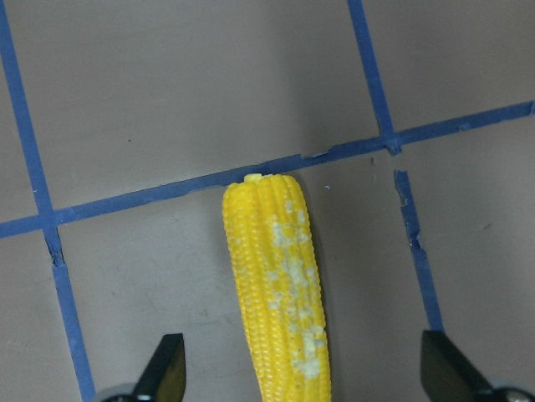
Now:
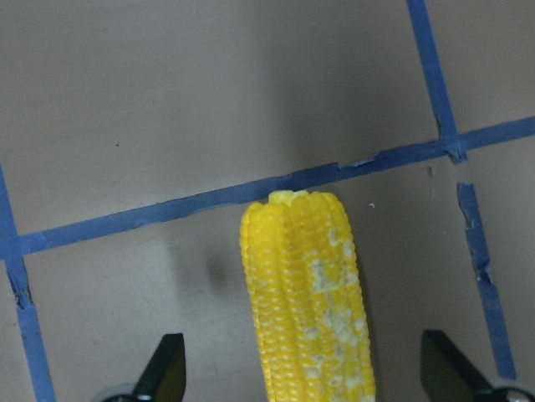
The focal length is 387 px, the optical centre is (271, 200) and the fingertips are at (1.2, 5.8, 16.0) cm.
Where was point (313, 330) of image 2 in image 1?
[274, 274]
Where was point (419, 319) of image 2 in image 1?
[365, 276]
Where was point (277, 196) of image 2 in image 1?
[249, 177]
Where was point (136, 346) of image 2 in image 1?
[145, 296]
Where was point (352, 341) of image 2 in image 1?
[303, 283]
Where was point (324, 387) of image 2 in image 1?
[282, 316]
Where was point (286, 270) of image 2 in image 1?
[254, 231]
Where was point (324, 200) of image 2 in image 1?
[283, 180]
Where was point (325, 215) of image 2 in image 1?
[283, 191]
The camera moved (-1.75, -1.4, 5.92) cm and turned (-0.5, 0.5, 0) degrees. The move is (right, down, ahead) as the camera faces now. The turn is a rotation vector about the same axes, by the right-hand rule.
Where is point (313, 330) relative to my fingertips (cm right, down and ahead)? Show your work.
In image 1: (274, 274)
Lens distortion: small
With the camera's turn undone = (274, 274) rotated by (0.5, -0.5, 0) degrees = (271, 271)
Shift in y = 271 - 330 = -59 px
Pixels from centre = 271 - 200 = 71 px
Depth = (focal length * move down - pixels from centre * move ahead) / shift = (387 * (-1.4) - 71 * 5.92) / (-59) = (-541.8 - 420.32) / (-59) = -962.12 / (-59) = 16.3 cm
Right of the camera = (x - centre x) * depth / focal length = (313 - 271) * 16.3 / 387 = 1.8 cm
Down from the camera = (y - centre y) * depth / focal length = (330 - 200) * 16.3 / 387 = 5.5 cm
From the fingertips = (right, down, depth) - fingertips = (1.8, 5.5, 16.3) - (1.2, 5.8, 16.0) = (0.6, -0.3, 0.3) cm
Would the fingertips close on that exact spot? yes
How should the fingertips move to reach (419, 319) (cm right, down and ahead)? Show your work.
In image 1: (365, 276)
Lens distortion: small
With the camera's turn undone = (365, 276) rotated by (0.5, -0.5, 0) degrees = (361, 272)
Shift in x = 361 - 419 = -58 px
Pixels from centre = 361 - 271 = 90 px
Depth = (focal length * move right - pixels from centre * move ahead) / shift = (387 * (-1.75) - 90 * 5.92) / (-58) = (-677.25 - 532.8) / (-58) = -1210.05 / (-58) = 20.9 cm
Right of the camera = (x - centre x) * depth / focal length = (419 - 271) * 20.9 / 387 = 8.0 cm
Down from the camera = (y - centre y) * depth / focal length = (319 - 200) * 20.9 / 387 = 6.4 cm
From the fingertips = (right, down, depth) - fingertips = (8.0, 6.4, 20.9) - (1.2, 5.8, 16.0) = (6.8, 0.6, 4.9) cm
Would the fingertips close on that exact spot? no
